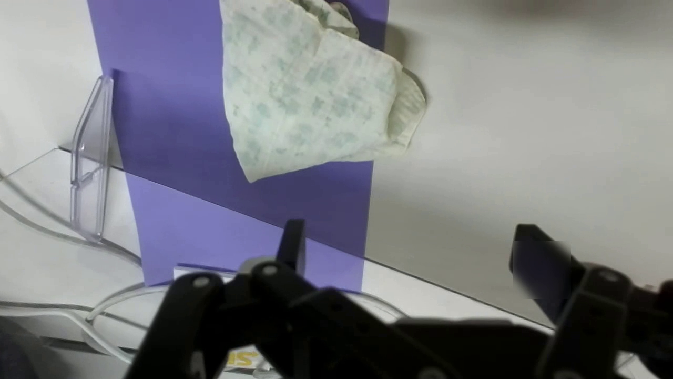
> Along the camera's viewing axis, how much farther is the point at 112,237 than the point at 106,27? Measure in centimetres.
10.4
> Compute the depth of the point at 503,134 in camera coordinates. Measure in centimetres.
37.0
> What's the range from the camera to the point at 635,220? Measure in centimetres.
40.7
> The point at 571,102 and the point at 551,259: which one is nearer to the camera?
point at 551,259
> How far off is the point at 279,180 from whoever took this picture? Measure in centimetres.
40.2
